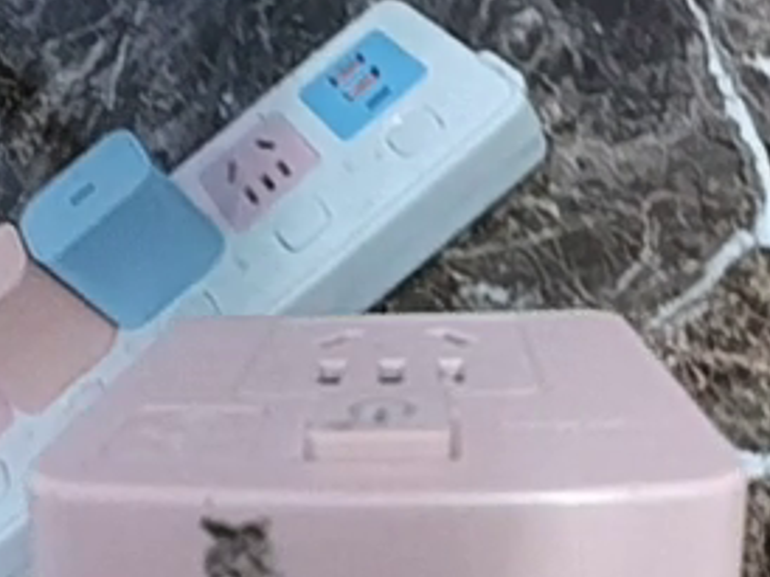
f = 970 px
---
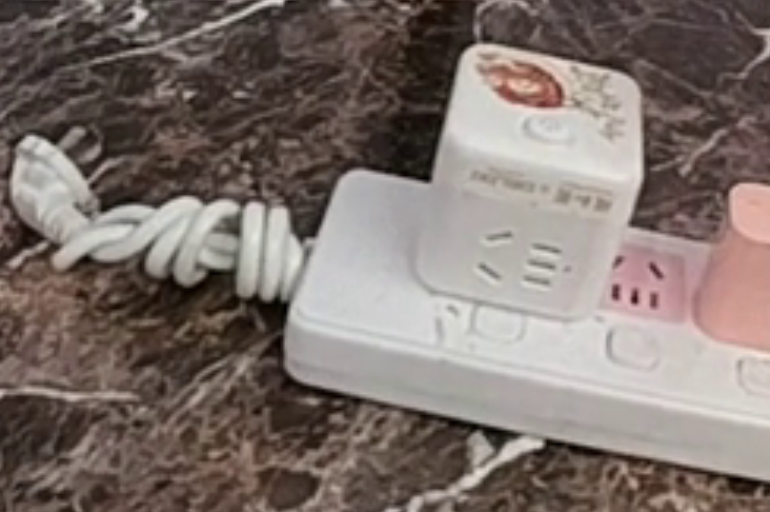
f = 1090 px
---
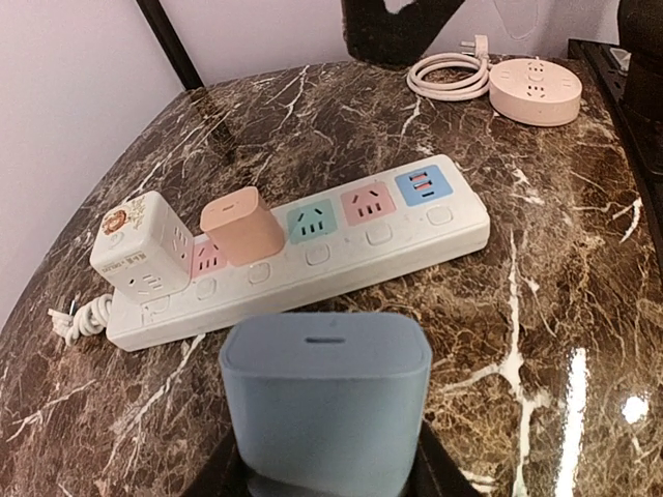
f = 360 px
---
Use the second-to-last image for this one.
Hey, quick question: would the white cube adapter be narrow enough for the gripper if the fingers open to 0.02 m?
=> No.
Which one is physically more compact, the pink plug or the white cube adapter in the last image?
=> The pink plug.
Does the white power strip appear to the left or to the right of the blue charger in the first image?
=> Right.
